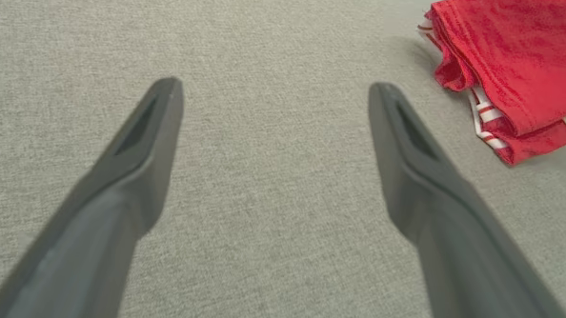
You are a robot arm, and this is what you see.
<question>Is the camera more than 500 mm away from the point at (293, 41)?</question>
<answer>No</answer>
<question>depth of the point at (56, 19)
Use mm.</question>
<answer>Depth: 281 mm.</answer>
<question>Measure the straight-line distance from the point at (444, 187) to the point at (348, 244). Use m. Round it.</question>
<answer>Around 0.19 m, point to point.</answer>
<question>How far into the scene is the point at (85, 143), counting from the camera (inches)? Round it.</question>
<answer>About 9 in.</answer>
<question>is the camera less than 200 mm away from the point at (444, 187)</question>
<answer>Yes</answer>
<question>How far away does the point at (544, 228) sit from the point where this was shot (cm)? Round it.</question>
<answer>It's roughly 35 cm from the lens.</answer>
